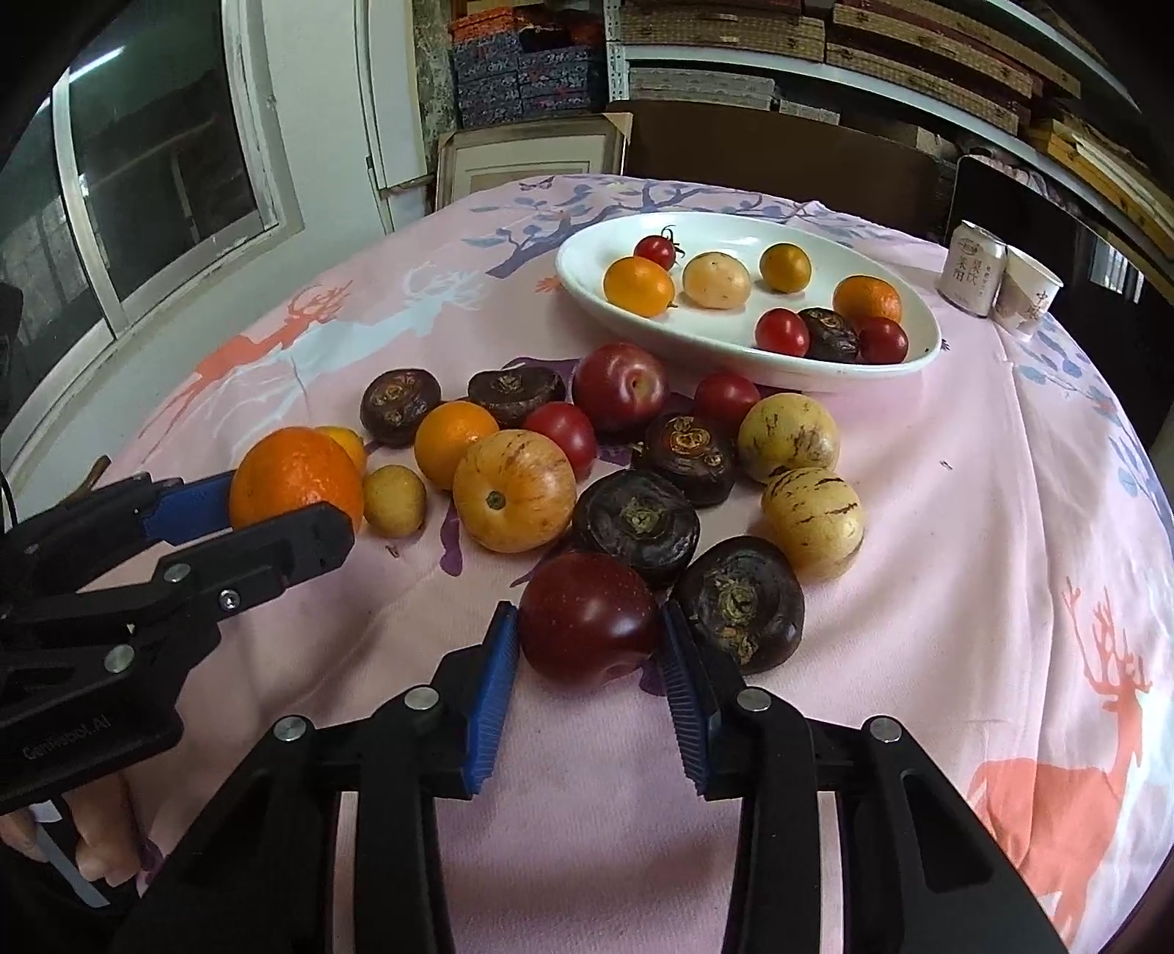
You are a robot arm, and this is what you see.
What's the actual width across the dark red plum @ <589, 624>?
(1) 6 cm
(2) 4 cm
(3) 18 cm
(4) 11 cm
Answer: 2
Checking: how far is the dark red plum @ <589, 624> from the pink deer tablecloth @ <954, 514>?
(1) 18 cm
(2) 36 cm
Answer: 1
Tell me the distance from the camera to the pink deer tablecloth @ <954, 514>.
(1) 11 cm
(2) 16 cm
(3) 7 cm
(4) 24 cm
Answer: 2
The dark red plum @ <589, 624> — depth?
(1) 6 cm
(2) 19 cm
(3) 4 cm
(4) 11 cm
Answer: 4
